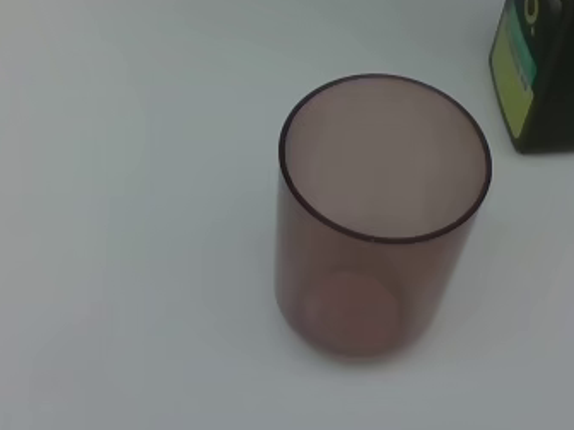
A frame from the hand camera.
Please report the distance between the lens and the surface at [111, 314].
The surface at [111, 314] sits about 41.3 centimetres away.
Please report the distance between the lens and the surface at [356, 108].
The surface at [356, 108] sits about 36.3 centimetres away.
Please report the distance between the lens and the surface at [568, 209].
The surface at [568, 209] sits about 45.8 centimetres away.
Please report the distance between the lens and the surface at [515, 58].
The surface at [515, 58] sits about 45.9 centimetres away.
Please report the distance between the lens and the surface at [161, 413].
The surface at [161, 413] sits about 38.9 centimetres away.
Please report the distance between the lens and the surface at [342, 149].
The surface at [342, 149] sits about 37.7 centimetres away.
